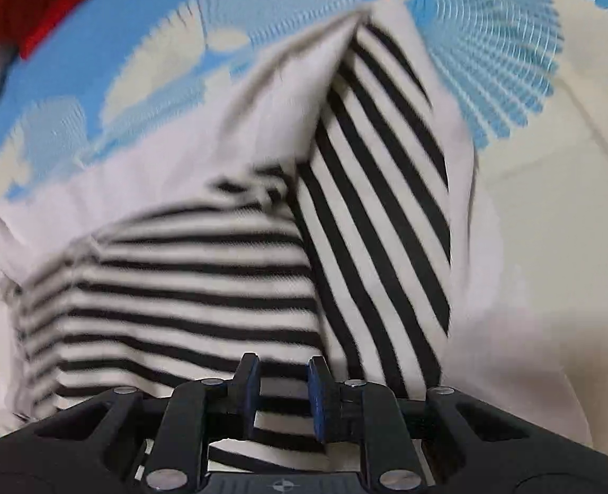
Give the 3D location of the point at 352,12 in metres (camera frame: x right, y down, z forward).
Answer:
(0.038, -0.174, 0.255)

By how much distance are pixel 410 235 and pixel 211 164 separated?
5.40 inches

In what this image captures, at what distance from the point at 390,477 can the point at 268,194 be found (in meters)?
0.19

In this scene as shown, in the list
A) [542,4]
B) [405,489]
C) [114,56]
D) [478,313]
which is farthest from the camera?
[114,56]

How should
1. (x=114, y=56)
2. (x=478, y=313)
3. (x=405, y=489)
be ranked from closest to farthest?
(x=405, y=489) → (x=478, y=313) → (x=114, y=56)

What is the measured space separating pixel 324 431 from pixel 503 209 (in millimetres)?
150

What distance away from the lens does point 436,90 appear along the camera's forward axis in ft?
0.69

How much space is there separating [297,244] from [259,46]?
7.56 inches

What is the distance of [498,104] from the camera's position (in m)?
0.20

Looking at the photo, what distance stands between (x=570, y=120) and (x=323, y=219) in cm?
15.8

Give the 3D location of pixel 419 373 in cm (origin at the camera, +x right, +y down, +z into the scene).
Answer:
(5.4, 5.7, 17.0)

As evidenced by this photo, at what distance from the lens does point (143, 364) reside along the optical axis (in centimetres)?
22.0

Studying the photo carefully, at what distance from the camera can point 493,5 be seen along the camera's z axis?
8.78 inches

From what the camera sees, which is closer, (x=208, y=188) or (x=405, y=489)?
(x=405, y=489)

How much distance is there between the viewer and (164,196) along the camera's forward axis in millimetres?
260

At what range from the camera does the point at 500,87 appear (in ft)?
0.67

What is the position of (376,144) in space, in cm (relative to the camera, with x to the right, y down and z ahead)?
(4.1, -5.8, 21.6)

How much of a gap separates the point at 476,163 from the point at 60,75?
0.54m

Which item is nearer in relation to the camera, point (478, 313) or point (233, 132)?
point (478, 313)

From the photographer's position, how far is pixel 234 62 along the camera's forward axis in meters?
0.31

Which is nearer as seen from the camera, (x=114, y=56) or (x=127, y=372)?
(x=127, y=372)

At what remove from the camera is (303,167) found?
22.9 centimetres

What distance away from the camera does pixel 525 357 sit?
0.16 m
